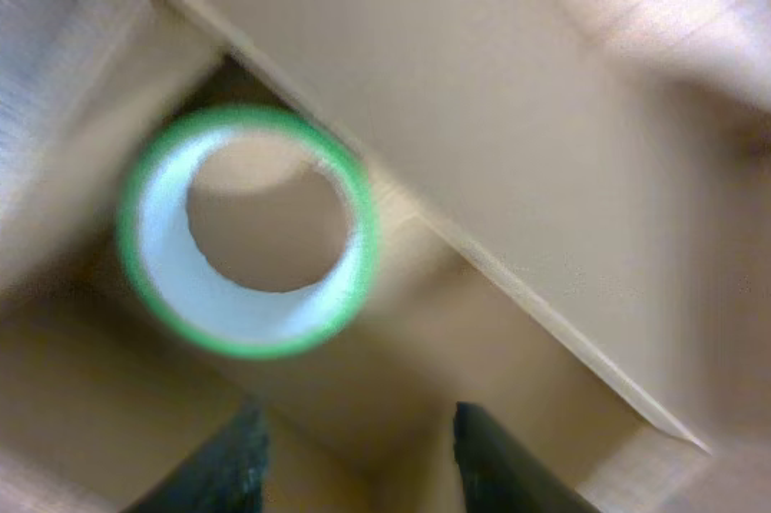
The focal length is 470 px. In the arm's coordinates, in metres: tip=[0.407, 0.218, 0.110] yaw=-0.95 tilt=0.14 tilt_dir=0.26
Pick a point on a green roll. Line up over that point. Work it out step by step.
Green roll: pixel (250, 228)
Where the gripper would land: (352, 254)
Error right in the picture ≈ -0.045 m
Error up in the picture ≈ 0.013 m
Picture right, in the arm's axes = (cos(yaw), sin(yaw)) = (cos(-0.95), sin(-0.95)) = (0.582, -0.813)
Picture up, in the arm's axes = (-sin(yaw), cos(yaw)) = (0.813, 0.582)
Move = error right × picture right + error up × picture up = -0.045 × (0.582, -0.813) + 0.013 × (0.813, 0.582) = (-0.016, 0.044) m
Goal = tip + move = (0.407, 0.218) + (-0.016, 0.044) = (0.391, 0.262) m
Length of the move = √((-0.016)² + 0.044²) = 0.047 m
Lined up before moving (within 0.02 m)? 0.047 ≥ 0.02, so no
